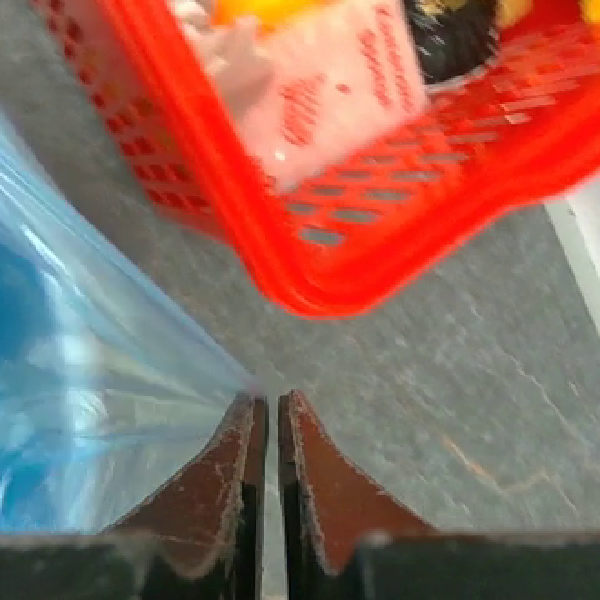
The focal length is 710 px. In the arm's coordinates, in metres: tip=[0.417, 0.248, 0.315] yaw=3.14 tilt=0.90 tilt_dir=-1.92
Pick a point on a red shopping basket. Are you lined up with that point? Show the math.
Red shopping basket: pixel (577, 93)
Where the gripper would land if lowered straight down: (76, 325)
Gap right in the image ≈ 0.166 m
Gap up in the image ≈ 0.098 m
Image right, in the arm's axes = (cos(yaw), sin(yaw)) = (cos(3.14), sin(3.14)) = (-1.000, 0.002)
Image up, in the arm's axes = (-sin(yaw), cos(yaw)) = (-0.002, -1.000)
Move = gap right * image right + gap up * image up = 0.166 * (-1.000, 0.002) + 0.098 * (-0.002, -1.000) = (-0.166, -0.098) m
New position = tip + move = (0.417, 0.248) + (-0.166, -0.098) = (0.251, 0.150) m
Distance to move = sqrt((-0.166)^2 + (-0.098)^2) = 0.193 m
Lined up (within 0.02 m)? 0.193 >= 0.02, so no
